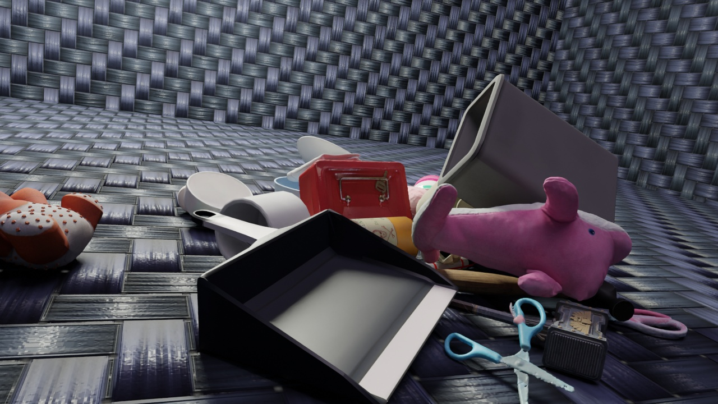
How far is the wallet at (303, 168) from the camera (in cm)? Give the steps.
Edge pixels: (287, 178), (356, 153)
Real size ≈ 12.1 cm
Size in the image = √((356 - 287)² + (178 - 153)²) = 73 px
Focal length ≈ 510 px
Depth = focal length × real size / size in the image = 510 × 12.1 / 73 = 84.5 cm
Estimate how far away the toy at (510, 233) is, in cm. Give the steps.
Edge pixels: (423, 197), (620, 261)
Real size ≈ 24.5 cm
Size in the image = √((620 - 423)² + (261 - 197)²) = 207 px
Depth = focal length × real size / size in the image = 510 × 24.5 / 207 = 60.4 cm
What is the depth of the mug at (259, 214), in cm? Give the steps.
Edge pixels: (216, 239), (298, 196)
Real size ≈ 12.3 cm
Size in the image = √((298 - 216)² + (239 - 196)²) = 93 px
Depth = focal length × real size / size in the image = 510 × 12.3 / 93 = 67.5 cm
